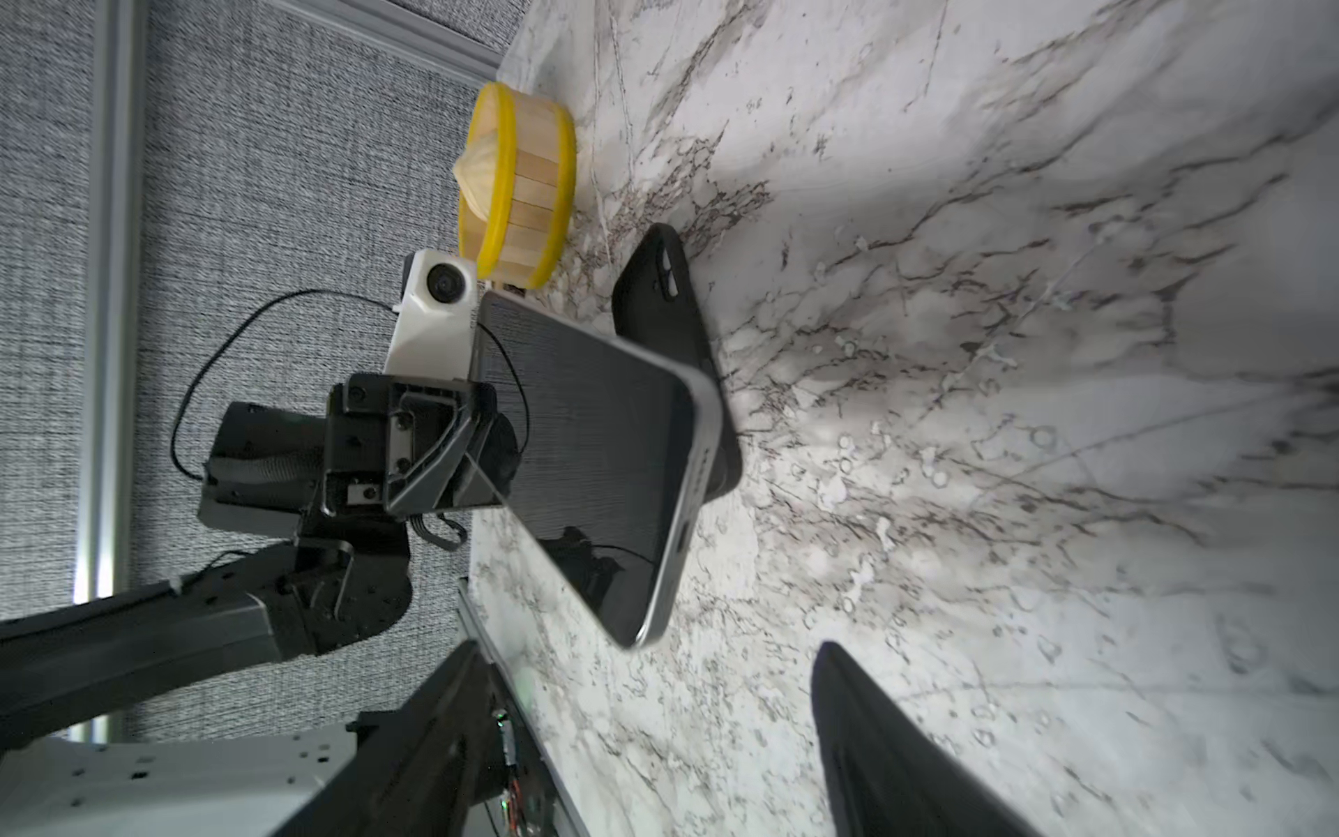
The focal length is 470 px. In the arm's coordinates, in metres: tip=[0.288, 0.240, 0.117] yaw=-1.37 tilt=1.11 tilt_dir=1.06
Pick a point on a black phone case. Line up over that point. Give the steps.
Black phone case: pixel (657, 318)
Going straight down, the gripper lands at: (911, 598)
Gap right in the picture ~ -0.137 m
Gap up in the picture ~ 0.126 m
Picture right, in the arm's axes = (cos(yaw), sin(yaw)) = (cos(-1.37), sin(-1.37)) = (0.199, -0.980)
Picture up, in the arm's axes = (-sin(yaw), cos(yaw)) = (0.980, 0.199)
Move = gap right * picture right + gap up * picture up = -0.137 * (0.199, -0.980) + 0.126 * (0.980, 0.199) = (0.096, 0.159) m
Target = tip + move = (0.288, 0.240) + (0.096, 0.159) = (0.384, 0.399) m
Distance to move = sqrt(0.096**2 + 0.159**2) = 0.186 m
Already lined up (within 0.02 m)? 0.186 >= 0.02, so no
